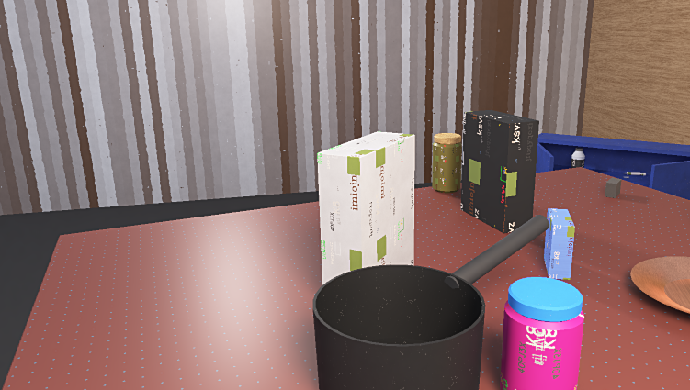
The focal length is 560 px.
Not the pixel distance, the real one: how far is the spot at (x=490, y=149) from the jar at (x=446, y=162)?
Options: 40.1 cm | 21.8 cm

21.8 cm

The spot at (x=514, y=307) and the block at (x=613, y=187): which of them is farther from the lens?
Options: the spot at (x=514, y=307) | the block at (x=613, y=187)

the block at (x=613, y=187)

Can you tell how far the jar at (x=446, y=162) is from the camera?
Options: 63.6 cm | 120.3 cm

120.3 cm

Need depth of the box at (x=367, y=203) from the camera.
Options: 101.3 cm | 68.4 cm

68.4 cm

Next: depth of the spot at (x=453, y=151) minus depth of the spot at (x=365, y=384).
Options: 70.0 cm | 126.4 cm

70.0 cm

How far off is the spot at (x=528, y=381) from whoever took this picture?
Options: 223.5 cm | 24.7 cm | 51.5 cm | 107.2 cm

51.5 cm

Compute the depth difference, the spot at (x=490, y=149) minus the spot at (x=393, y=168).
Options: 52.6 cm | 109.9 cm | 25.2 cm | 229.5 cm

25.2 cm

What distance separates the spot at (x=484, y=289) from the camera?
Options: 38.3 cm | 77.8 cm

77.8 cm

